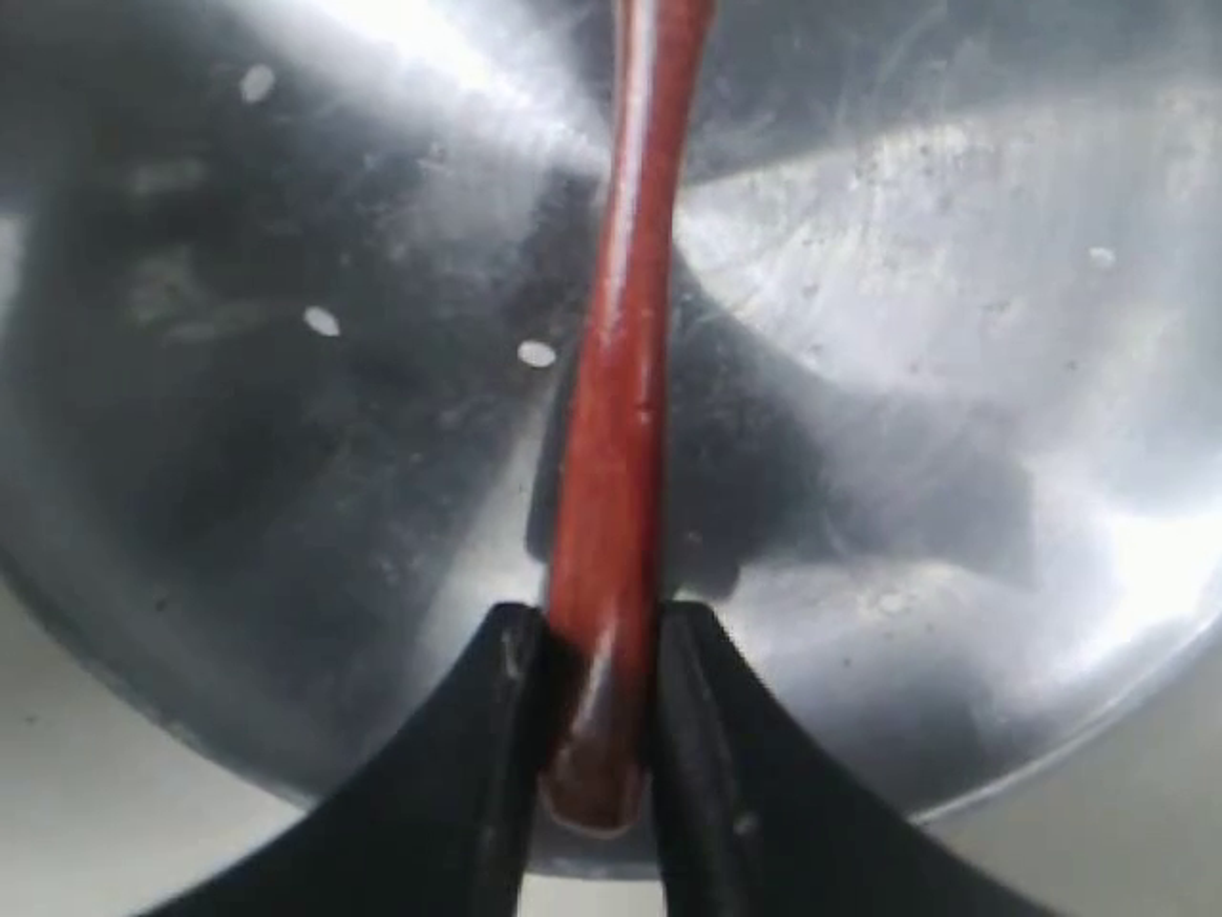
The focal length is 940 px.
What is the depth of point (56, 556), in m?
0.131
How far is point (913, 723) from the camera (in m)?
0.144
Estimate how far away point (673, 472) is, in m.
0.139
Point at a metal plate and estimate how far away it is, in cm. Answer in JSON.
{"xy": [294, 220], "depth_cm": 12.9}
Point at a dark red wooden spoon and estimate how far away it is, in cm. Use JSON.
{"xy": [608, 526], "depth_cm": 10.6}
